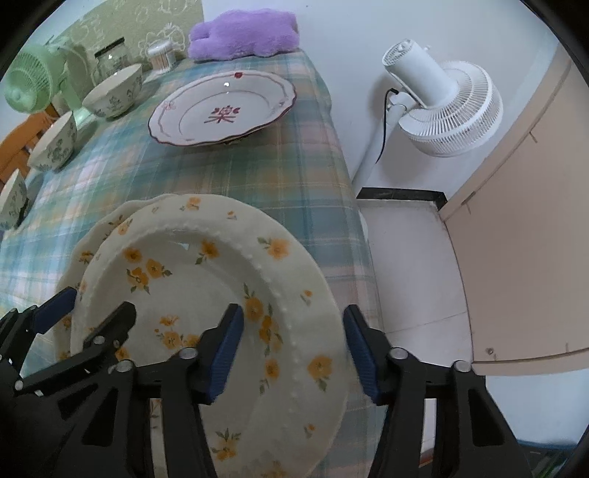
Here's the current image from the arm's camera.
(1) Where along the depth axis is the surface at (311, 58), counting from the camera? I need it in mm. Format: JSON
Solution: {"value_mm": 404}
(2) How far away from the viewer does the surface at (330, 418) sit? I need it in mm. Format: JSON
Solution: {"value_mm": 81}
(3) What distance separates the surface at (369, 439) from the camera? I need it in mm. Format: JSON
Solution: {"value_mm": 121}
(4) what is distance between the surface at (471, 229) and the surface at (330, 418)
I need it in mm. Format: JSON
Solution: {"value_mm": 1122}
(5) How far away does the surface at (244, 329) sit from the point where this was shot? I need it in mm. Format: JSON
Solution: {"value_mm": 123}
(6) If I drew a straight line from the surface at (244, 329) to the surface at (311, 58), how long would it be? I need it in mm. Format: JSON
Solution: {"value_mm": 597}
(7) Can you tell me which is farther away, the surface at (139, 166) or the surface at (437, 312)? Format: JSON
Solution: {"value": "surface at (437, 312)"}
